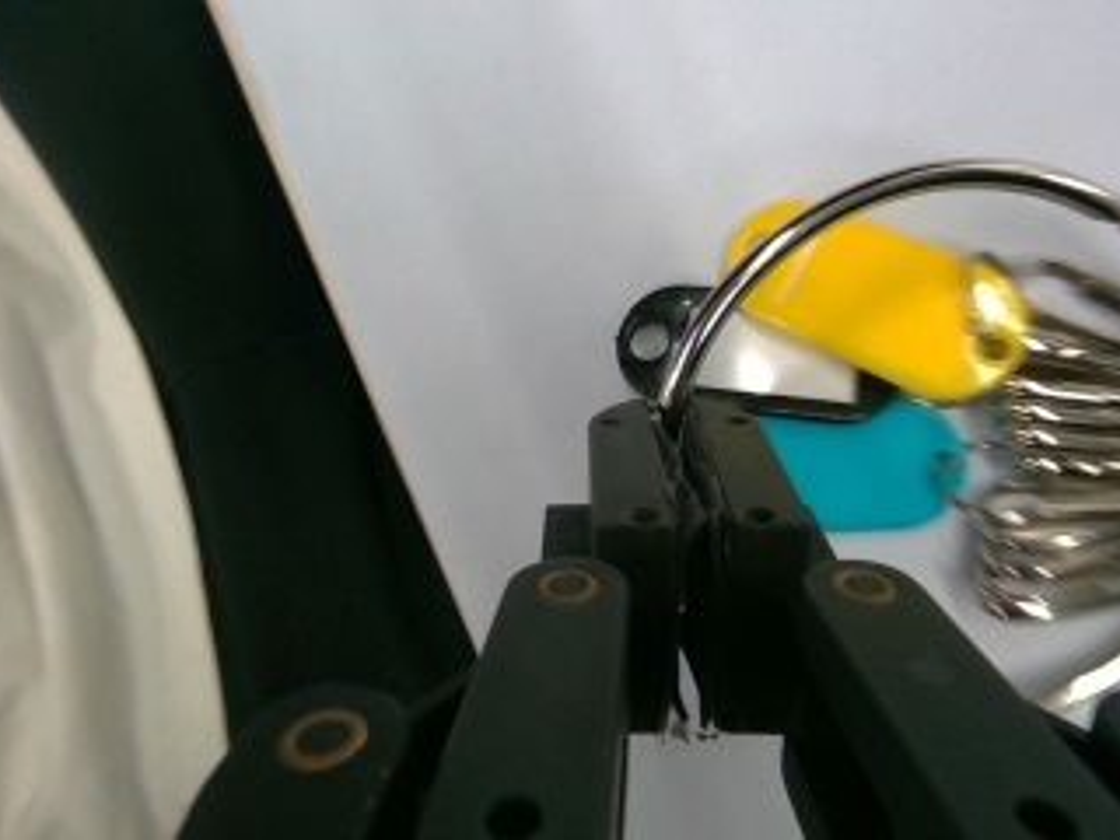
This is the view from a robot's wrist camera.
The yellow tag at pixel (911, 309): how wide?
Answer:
0.022 metres
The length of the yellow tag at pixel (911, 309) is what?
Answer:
0.037 metres
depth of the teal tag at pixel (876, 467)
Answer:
0.125 metres
